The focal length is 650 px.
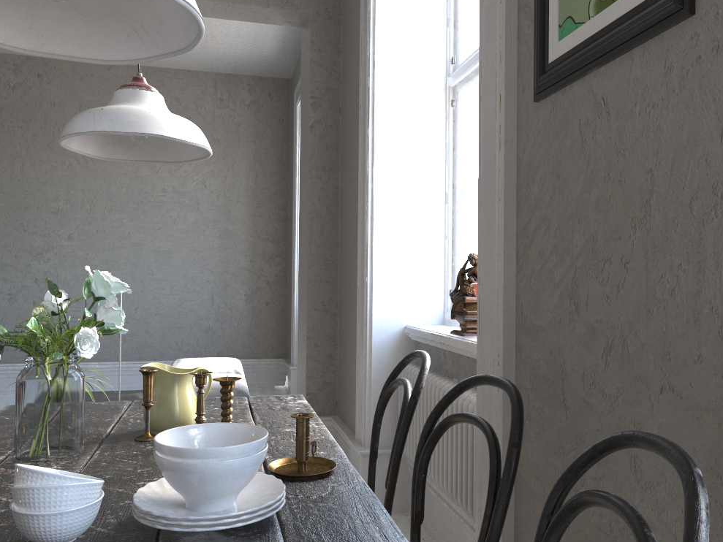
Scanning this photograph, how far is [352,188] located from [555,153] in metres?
2.28

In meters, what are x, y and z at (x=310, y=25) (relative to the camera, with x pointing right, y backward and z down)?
(-0.31, -4.01, -1.51)

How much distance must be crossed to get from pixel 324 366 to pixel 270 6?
2213 millimetres

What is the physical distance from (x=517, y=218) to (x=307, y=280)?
249 centimetres

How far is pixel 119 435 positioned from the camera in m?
1.62

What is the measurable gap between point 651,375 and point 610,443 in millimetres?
235

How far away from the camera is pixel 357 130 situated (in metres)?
3.55

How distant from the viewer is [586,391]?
1.28 m

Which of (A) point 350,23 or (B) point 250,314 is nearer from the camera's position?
(A) point 350,23

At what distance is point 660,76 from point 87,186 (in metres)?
6.41

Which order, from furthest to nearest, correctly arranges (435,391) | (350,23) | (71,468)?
(350,23) > (435,391) > (71,468)

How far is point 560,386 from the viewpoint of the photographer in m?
1.39

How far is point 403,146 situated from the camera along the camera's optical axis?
3.17 m

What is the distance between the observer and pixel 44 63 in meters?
6.52

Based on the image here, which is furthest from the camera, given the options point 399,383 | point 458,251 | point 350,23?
point 350,23

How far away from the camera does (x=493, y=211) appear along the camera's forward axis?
5.51 ft

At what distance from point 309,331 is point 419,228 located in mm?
1151

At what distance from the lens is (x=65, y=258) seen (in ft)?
21.4

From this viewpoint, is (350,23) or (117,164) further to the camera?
(117,164)

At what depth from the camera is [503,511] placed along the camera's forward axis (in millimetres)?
1140

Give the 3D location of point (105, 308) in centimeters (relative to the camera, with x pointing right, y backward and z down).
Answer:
(-58, -149, 9)

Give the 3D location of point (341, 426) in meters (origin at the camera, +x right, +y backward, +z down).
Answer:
(-0.12, -3.68, 0.88)

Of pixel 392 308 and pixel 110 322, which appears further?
pixel 392 308
